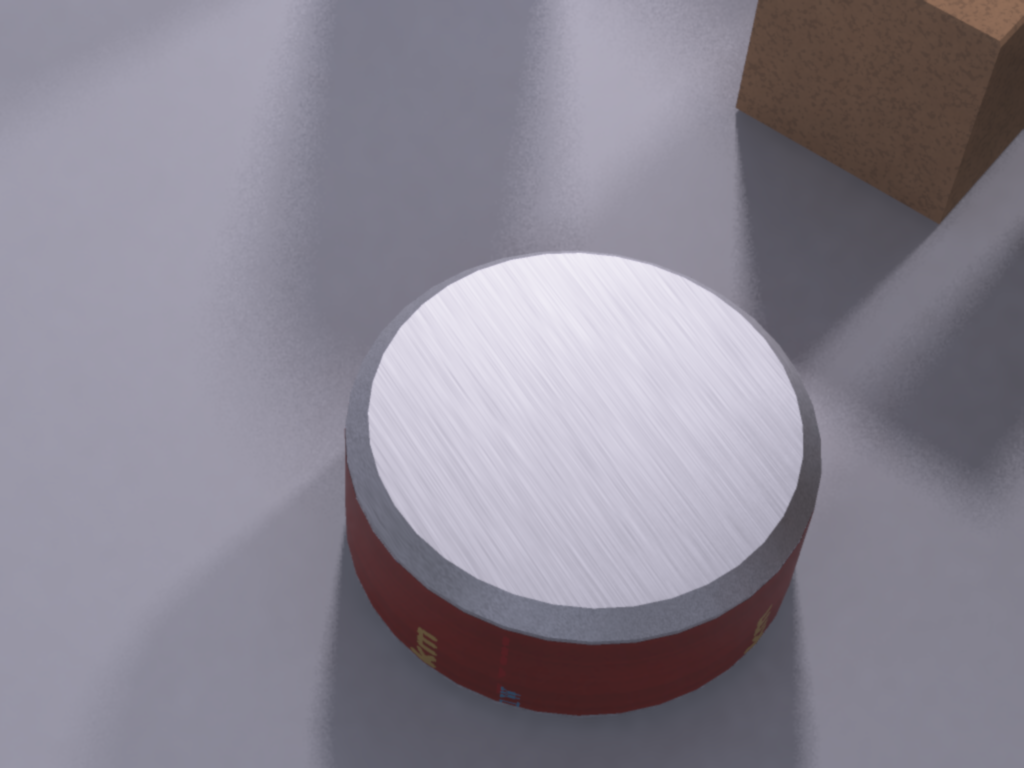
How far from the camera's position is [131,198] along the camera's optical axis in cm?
43.0

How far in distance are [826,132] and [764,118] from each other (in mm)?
16

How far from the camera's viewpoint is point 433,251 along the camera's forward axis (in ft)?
1.399

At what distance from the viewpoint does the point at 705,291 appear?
0.379 metres

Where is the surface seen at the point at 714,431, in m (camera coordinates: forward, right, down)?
(0.359, 0.036, 0.008)

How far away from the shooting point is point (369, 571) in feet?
1.185

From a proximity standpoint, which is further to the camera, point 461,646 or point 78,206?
point 78,206

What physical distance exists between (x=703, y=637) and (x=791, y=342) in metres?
0.092

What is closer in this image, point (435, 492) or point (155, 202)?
point (435, 492)

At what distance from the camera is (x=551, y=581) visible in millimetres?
339

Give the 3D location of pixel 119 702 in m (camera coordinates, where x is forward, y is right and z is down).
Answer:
(0.359, -0.069, 0.056)

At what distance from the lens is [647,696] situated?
1.168 feet

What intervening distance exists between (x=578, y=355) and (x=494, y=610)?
0.054 m

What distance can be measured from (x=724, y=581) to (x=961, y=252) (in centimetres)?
12.7

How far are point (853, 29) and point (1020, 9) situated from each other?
0.034 metres

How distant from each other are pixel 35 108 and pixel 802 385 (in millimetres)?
183

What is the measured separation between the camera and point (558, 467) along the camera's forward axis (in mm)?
353

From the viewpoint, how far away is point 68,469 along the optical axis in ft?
1.273

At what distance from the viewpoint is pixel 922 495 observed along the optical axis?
0.397 meters

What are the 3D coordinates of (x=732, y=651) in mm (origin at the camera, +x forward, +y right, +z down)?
(359, 39, 47)

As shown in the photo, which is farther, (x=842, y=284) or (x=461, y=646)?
(x=842, y=284)
